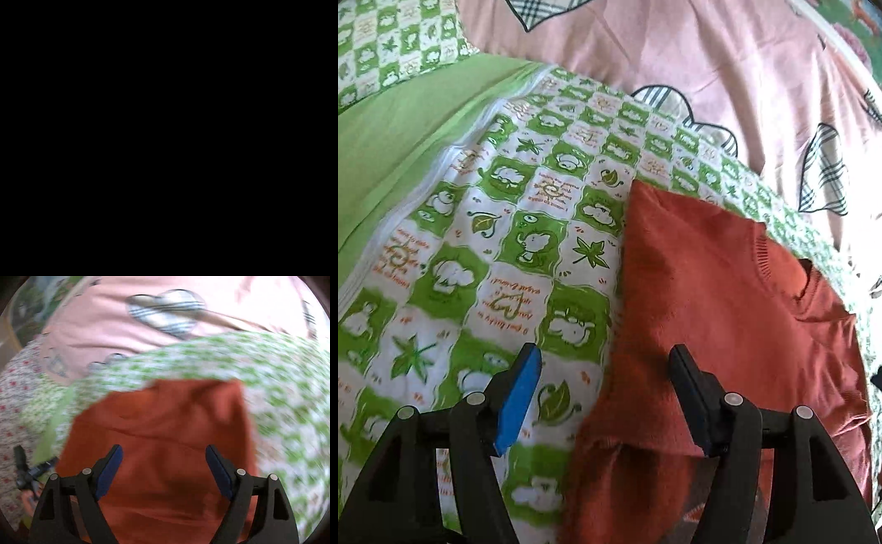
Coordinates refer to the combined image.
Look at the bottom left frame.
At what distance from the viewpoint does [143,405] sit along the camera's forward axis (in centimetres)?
26.6

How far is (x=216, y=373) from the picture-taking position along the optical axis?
21.7 centimetres

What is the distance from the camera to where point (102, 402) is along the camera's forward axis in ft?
1.02

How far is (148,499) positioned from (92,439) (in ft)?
0.65

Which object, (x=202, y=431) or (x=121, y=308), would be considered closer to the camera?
(x=202, y=431)

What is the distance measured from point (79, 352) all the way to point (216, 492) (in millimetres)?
579

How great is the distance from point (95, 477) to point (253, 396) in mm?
224

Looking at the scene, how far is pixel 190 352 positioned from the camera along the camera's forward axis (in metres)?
0.28

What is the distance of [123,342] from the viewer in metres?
0.36

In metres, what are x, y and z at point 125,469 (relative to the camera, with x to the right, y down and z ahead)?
(-0.064, 0.095, 0.189)

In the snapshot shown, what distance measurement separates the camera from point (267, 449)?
0.386 feet

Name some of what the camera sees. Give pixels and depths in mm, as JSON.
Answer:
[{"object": "sweater", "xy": [165, 420], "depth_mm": 218}]

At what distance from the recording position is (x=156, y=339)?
35.2 cm

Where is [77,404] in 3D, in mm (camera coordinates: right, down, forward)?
(-323, -30, 393)

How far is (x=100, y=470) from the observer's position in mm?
71

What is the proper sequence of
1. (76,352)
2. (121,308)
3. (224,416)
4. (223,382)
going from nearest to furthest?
1. (224,416)
2. (223,382)
3. (121,308)
4. (76,352)

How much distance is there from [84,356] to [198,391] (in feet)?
1.53

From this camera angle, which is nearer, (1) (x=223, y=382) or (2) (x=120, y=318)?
(1) (x=223, y=382)
